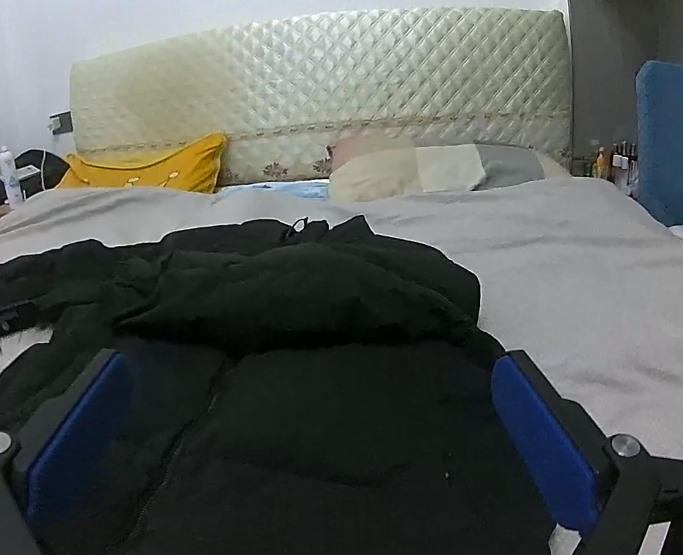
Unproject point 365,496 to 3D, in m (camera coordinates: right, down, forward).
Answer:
(0.018, 0.150, 0.264)

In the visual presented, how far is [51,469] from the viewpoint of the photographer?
0.066m

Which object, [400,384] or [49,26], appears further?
[49,26]

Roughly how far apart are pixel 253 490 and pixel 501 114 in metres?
1.257

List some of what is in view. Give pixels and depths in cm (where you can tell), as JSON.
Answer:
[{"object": "blue chair", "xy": [678, 139]}, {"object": "jacket", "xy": [316, 466], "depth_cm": 28.6}]

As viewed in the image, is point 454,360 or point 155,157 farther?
point 155,157

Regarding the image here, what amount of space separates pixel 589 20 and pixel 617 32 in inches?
4.72

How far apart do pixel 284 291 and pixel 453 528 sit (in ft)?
0.886

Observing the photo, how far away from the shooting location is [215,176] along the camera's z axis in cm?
123.6

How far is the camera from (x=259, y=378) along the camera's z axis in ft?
1.235

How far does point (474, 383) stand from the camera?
1.182 ft

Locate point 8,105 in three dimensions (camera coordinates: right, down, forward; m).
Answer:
(-1.476, -0.725, 1.360)

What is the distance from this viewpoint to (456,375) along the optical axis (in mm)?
372

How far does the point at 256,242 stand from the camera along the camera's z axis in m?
0.677

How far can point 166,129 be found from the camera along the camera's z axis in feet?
4.235

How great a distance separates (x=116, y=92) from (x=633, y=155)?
6.025ft

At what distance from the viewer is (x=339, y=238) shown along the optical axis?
0.670 m

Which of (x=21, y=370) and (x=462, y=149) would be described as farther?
(x=462, y=149)
